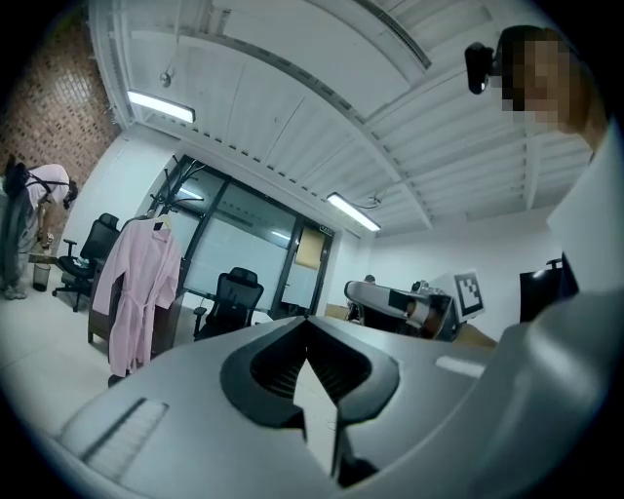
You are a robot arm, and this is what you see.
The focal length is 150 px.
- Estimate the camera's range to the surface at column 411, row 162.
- 150 cm, roughly.
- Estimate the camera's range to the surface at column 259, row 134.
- 168 cm, roughly.
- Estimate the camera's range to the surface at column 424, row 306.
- 13 cm, roughly.
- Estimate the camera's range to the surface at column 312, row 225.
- 324 cm, roughly.
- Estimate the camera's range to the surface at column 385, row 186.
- 207 cm, roughly.
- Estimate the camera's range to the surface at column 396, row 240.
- 287 cm, roughly.
